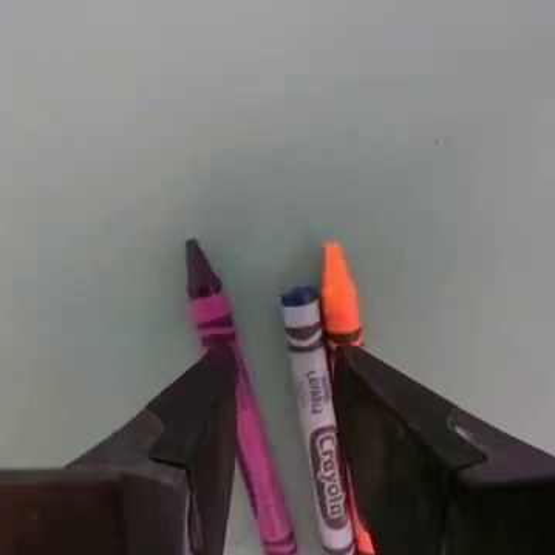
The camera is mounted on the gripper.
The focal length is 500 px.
If a caption for this image read 'the orange crayon @ (339, 296) is on the right, the purple-pink crayon @ (209, 303) is on the left', would the caption contain an error? No.
After rotating the image 180 degrees, is the orange crayon @ (339, 296) on the left or right of the purple-pink crayon @ (209, 303)? Left.
